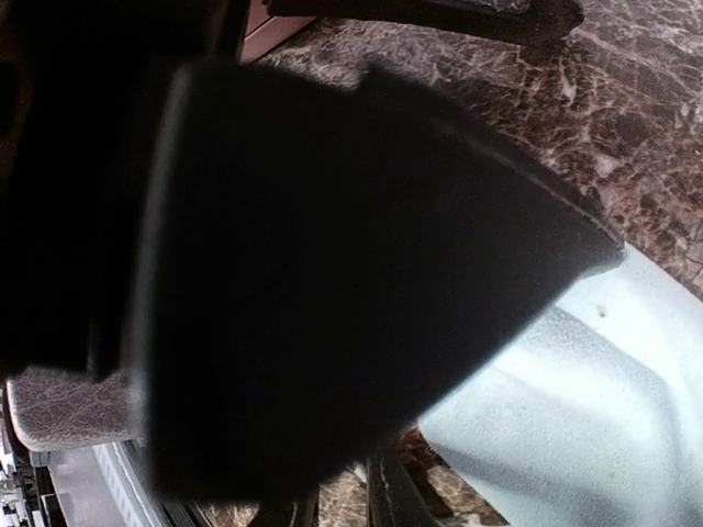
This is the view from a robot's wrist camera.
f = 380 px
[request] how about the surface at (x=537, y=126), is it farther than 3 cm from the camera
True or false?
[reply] true
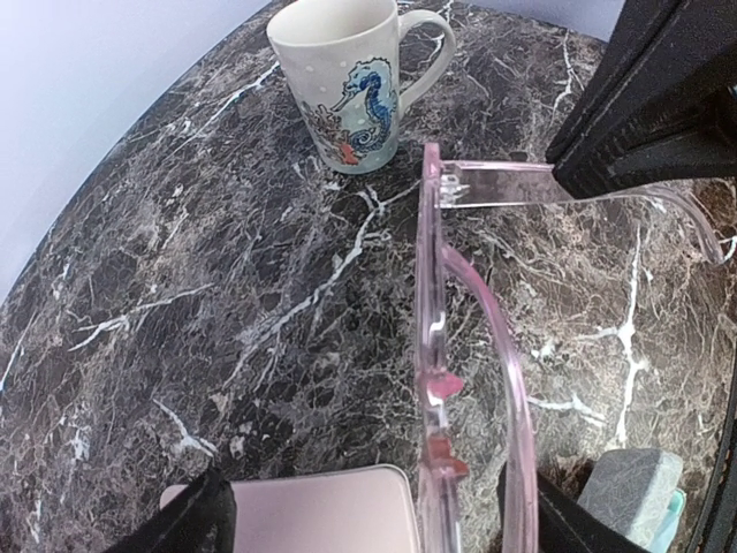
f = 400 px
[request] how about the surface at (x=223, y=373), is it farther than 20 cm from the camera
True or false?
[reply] true
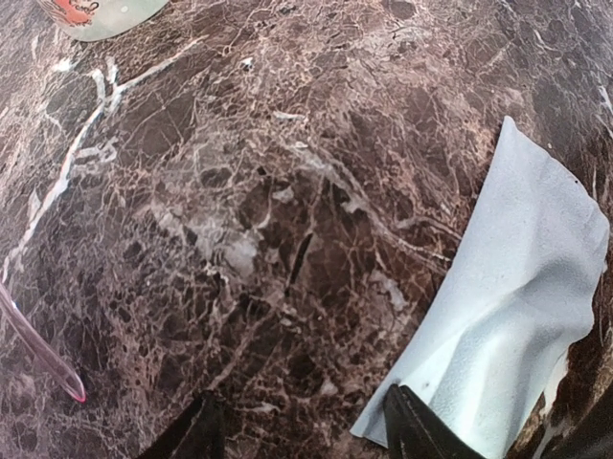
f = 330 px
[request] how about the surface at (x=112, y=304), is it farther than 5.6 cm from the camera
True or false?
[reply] true
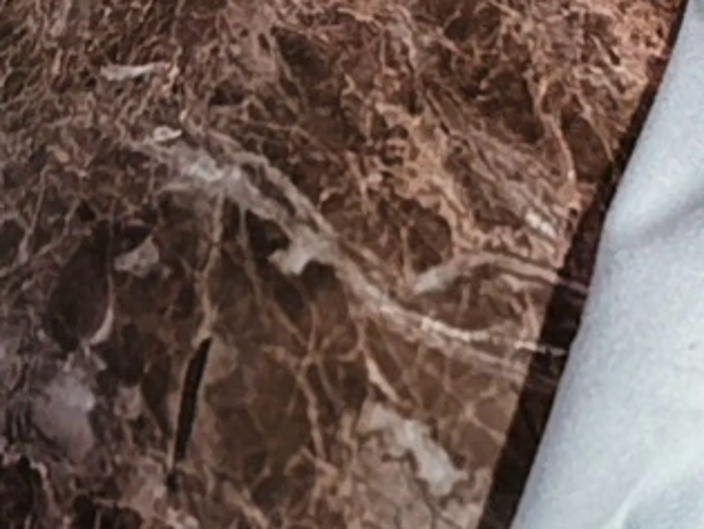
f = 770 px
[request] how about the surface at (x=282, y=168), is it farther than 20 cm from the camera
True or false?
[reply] false
